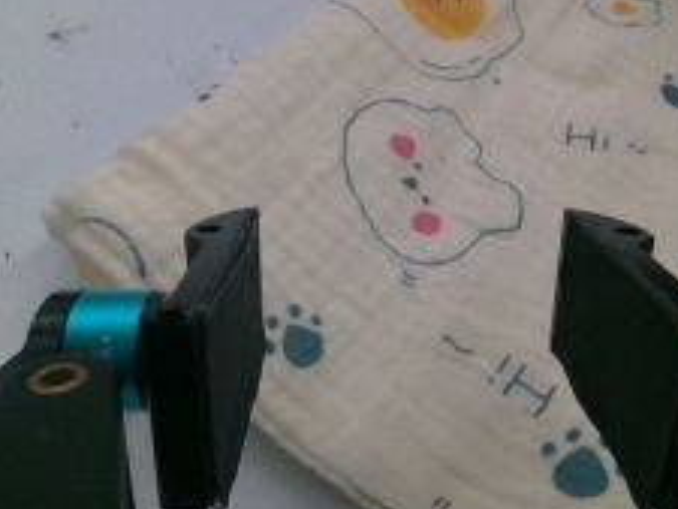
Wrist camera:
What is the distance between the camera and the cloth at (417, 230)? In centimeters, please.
~17.3 centimeters
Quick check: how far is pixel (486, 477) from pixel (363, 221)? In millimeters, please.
~68 millimeters
